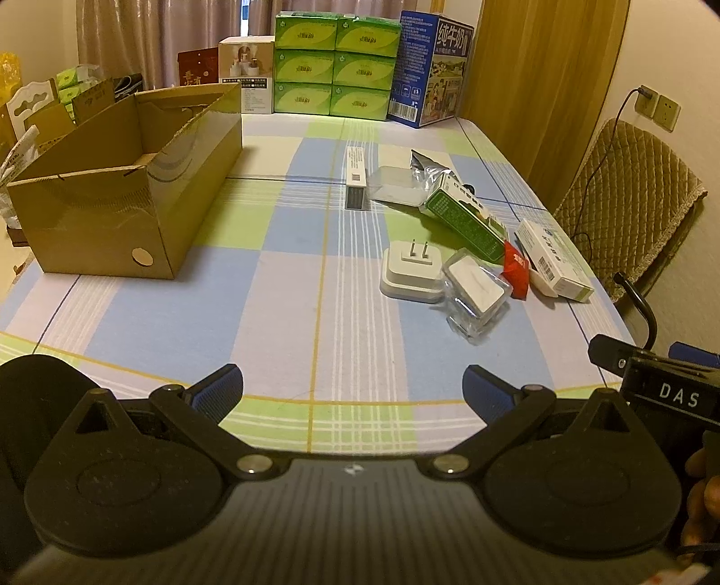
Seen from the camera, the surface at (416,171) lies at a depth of 487 millimeters.
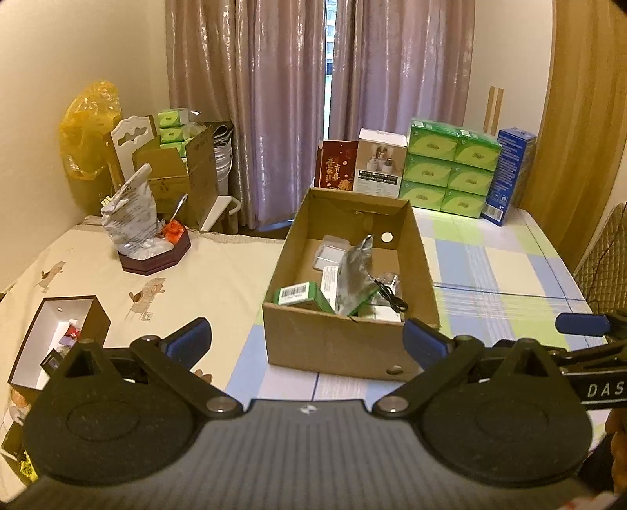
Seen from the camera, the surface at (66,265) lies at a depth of 948 millimeters.
